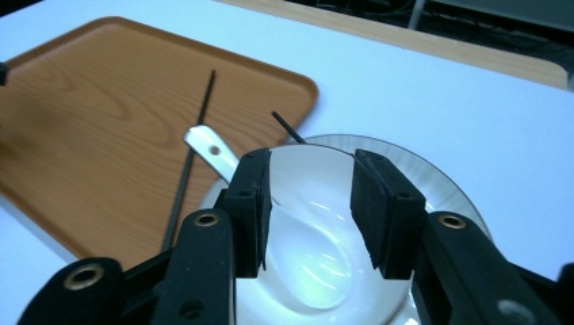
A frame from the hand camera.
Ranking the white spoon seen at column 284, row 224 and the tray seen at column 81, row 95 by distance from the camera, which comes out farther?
tray
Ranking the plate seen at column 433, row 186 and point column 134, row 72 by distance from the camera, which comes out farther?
point column 134, row 72
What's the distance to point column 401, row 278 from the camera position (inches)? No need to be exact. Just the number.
3
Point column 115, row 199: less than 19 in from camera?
yep
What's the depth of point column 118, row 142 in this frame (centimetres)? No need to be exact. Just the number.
29
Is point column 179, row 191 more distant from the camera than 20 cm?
yep
